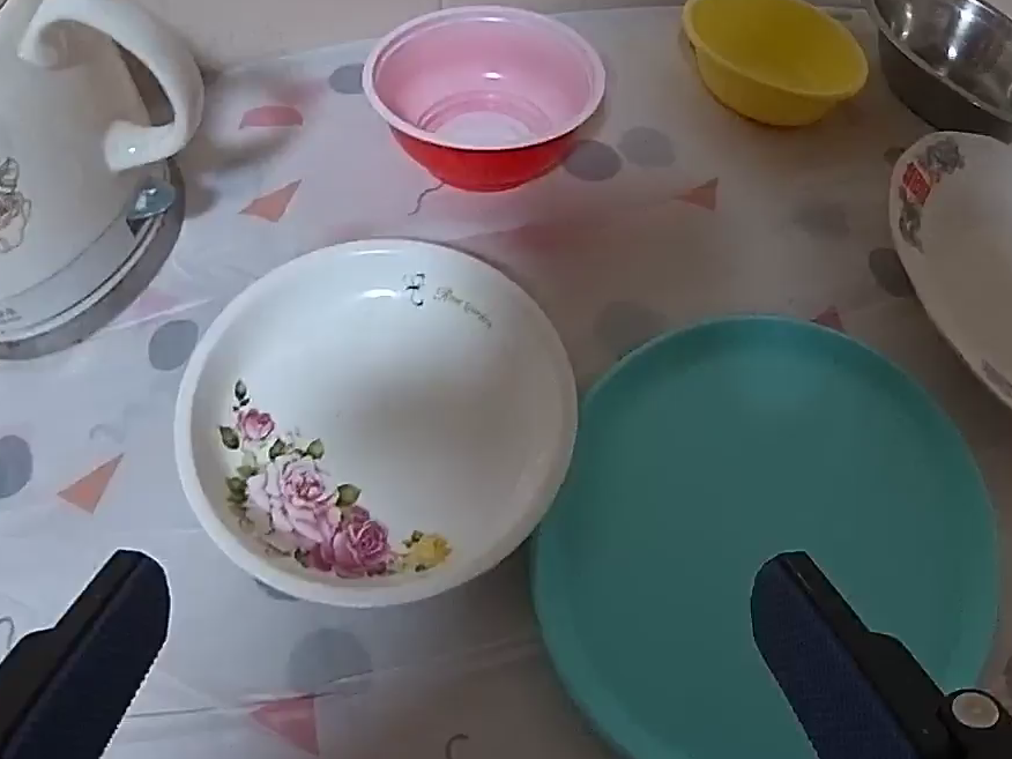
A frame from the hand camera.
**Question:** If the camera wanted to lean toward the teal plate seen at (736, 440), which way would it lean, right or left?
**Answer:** Right.

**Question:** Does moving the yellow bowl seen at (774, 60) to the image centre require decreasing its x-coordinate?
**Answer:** Yes.

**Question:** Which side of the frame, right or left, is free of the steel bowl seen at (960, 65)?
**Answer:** Left.

